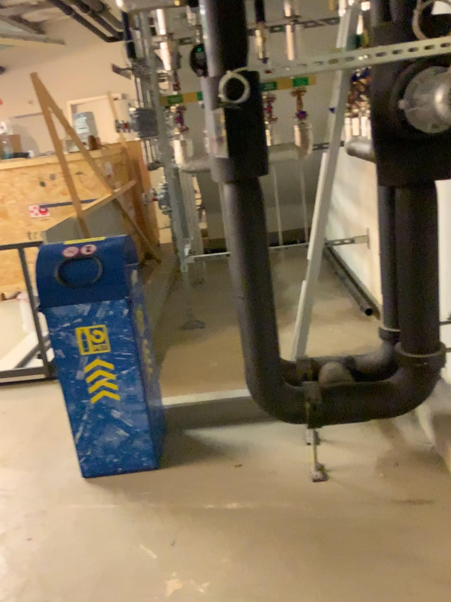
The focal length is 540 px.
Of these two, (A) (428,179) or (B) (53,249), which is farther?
(B) (53,249)

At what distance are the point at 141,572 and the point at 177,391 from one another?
1301 millimetres

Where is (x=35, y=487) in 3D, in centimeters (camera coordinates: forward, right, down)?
(257, -88, 86)

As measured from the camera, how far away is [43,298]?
2.35m

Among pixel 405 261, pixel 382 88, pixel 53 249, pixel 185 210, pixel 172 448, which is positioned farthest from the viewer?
pixel 185 210

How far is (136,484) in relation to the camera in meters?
2.49

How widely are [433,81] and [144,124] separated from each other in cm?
268

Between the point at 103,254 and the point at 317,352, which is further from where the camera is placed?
the point at 317,352

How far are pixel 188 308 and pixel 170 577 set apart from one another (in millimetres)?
2915

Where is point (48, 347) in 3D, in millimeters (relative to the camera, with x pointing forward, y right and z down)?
(2453, -790, 207)

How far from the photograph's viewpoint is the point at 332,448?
2536mm

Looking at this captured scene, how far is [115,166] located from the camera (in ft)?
15.4

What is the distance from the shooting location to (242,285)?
208 centimetres

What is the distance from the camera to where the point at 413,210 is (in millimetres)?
2019

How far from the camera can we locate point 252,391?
2260 millimetres

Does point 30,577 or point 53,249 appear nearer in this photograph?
point 30,577

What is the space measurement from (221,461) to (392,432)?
0.81 meters

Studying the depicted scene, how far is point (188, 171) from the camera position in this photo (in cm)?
399

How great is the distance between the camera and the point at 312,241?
285 cm

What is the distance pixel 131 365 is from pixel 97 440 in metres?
0.42

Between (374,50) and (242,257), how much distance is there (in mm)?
819

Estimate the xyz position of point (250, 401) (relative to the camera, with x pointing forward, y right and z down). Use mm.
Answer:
(2868, 130, 527)

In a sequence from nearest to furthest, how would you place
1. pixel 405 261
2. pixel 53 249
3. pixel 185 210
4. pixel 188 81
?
pixel 405 261, pixel 53 249, pixel 188 81, pixel 185 210
